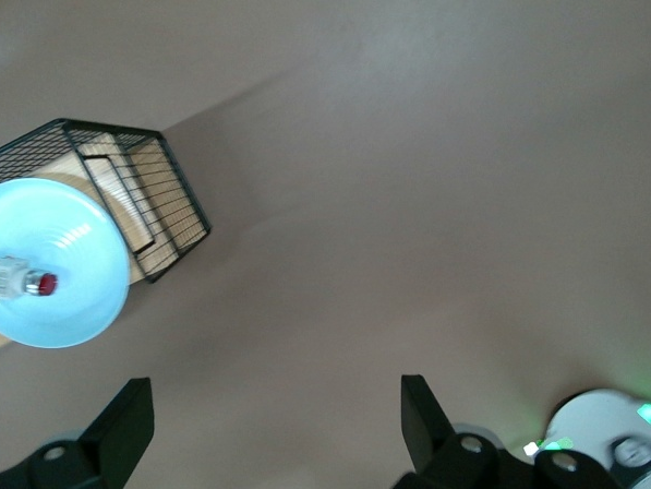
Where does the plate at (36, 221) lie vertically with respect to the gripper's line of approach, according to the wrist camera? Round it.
4 cm up.
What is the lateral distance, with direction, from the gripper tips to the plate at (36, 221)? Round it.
27 cm to the left.
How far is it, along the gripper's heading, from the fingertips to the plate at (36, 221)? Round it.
28 cm.
